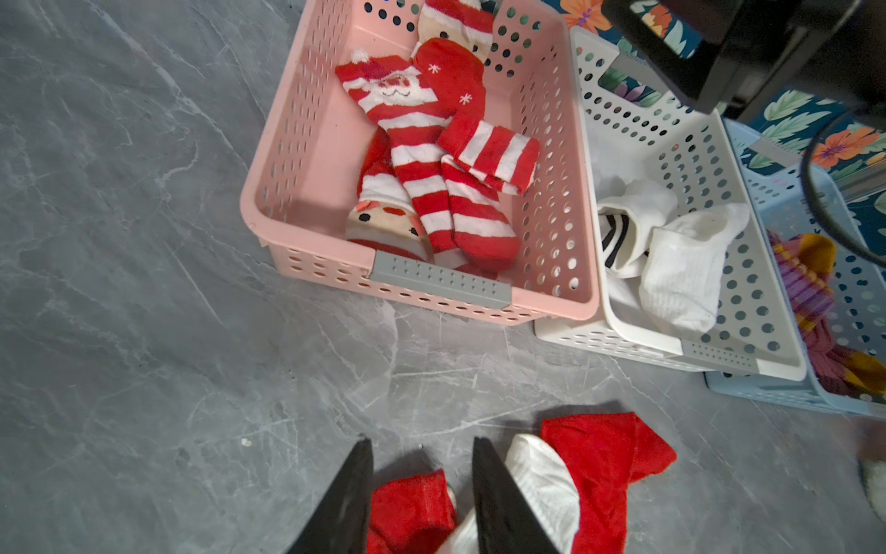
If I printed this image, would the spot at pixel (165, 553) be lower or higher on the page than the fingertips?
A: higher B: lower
B: lower
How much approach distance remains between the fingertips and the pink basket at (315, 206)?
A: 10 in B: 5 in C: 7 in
C: 7 in
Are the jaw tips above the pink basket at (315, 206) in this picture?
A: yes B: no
B: no
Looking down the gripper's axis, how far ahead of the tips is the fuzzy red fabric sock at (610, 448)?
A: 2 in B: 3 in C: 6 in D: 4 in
D: 4 in
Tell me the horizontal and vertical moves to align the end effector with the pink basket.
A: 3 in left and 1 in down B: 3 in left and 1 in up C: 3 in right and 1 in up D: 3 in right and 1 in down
B: 3 in left and 1 in up
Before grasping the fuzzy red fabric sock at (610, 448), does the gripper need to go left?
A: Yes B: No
B: No
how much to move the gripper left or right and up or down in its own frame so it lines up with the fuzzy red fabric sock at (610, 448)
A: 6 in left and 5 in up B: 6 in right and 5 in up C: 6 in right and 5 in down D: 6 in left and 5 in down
C: 6 in right and 5 in down
